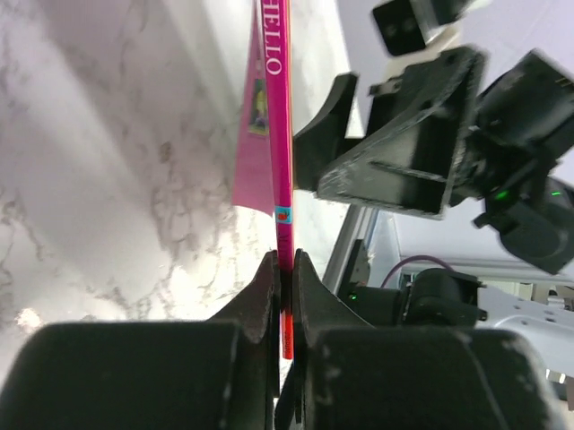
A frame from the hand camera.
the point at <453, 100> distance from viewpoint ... 20 cm
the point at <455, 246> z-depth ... 72 cm
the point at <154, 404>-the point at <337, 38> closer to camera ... the point at <154, 404>
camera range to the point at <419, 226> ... 72 cm
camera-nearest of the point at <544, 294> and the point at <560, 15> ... the point at <560, 15>
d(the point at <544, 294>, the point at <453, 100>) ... 72 cm
